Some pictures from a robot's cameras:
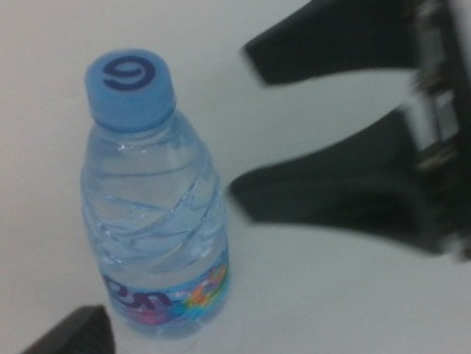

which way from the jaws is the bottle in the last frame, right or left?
left
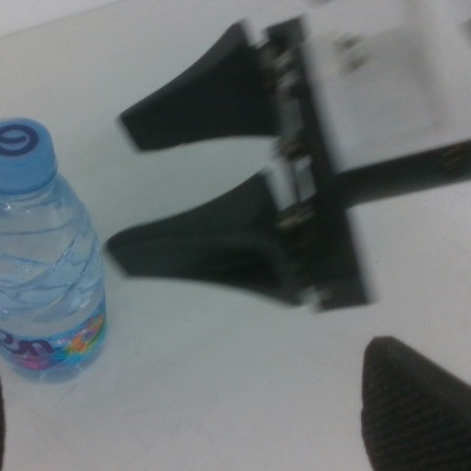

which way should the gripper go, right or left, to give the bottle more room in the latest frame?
right
